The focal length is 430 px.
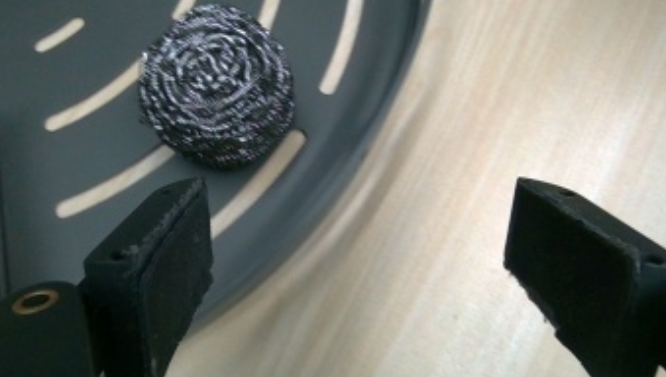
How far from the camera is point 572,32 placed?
0.686 ft

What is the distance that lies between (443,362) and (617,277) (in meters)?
0.112

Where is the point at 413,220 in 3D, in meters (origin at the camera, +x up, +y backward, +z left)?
(-0.014, -0.181, -0.034)

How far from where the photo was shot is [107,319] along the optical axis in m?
0.066

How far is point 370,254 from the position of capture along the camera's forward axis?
6.97 inches

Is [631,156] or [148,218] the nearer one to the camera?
[148,218]

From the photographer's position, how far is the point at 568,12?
21.2 centimetres

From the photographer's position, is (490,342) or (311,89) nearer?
(490,342)

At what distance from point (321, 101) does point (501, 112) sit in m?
0.083

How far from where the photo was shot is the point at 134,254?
6.6 centimetres

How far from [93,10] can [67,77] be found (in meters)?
0.037

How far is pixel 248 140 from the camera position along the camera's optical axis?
6.16 inches

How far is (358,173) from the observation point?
0.186 meters

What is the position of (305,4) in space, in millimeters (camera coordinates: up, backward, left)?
(90, -206, 14)

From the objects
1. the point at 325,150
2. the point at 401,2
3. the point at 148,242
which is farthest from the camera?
the point at 401,2

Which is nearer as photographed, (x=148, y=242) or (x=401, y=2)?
(x=148, y=242)

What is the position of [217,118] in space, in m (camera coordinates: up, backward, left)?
(0.025, -0.149, 0.041)

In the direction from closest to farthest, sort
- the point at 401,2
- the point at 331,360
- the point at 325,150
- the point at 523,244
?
the point at 523,244 → the point at 331,360 → the point at 325,150 → the point at 401,2

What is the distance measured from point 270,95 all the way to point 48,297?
0.104 meters

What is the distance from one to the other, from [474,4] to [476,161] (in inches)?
3.26

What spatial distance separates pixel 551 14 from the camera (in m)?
0.211

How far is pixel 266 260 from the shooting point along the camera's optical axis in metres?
0.174

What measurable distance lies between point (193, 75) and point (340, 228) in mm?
83
